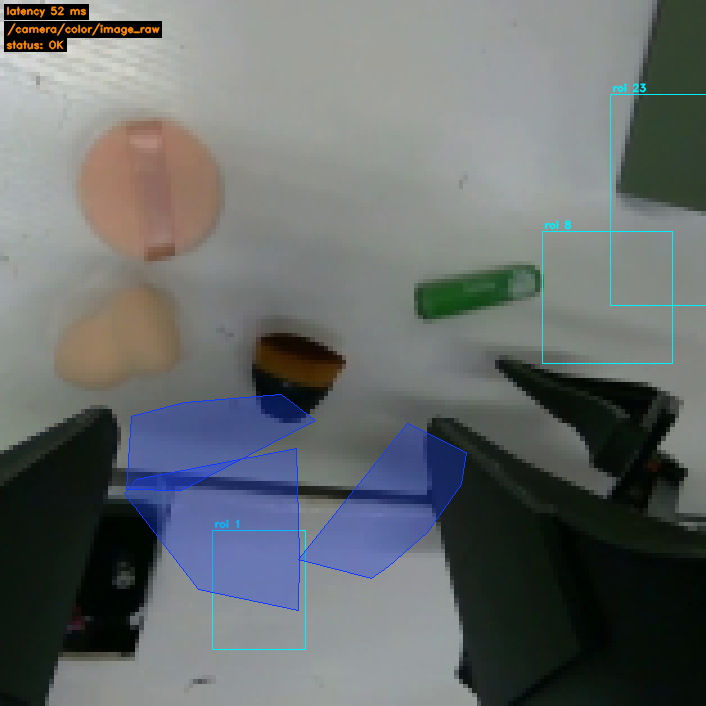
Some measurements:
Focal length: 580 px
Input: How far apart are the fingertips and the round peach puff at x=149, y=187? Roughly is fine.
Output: approximately 137 mm
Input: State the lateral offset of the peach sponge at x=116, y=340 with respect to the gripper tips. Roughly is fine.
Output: left by 67 mm
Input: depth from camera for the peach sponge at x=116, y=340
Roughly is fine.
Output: approximately 240 mm
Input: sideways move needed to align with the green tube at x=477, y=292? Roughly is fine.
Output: right by 102 mm
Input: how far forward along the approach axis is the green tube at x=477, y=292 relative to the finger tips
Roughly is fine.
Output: approximately 136 mm
